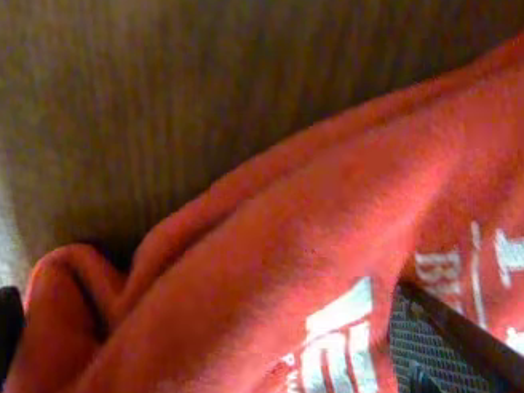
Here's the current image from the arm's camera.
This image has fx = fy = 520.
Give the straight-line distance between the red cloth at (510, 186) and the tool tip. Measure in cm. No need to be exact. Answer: approx. 6 cm
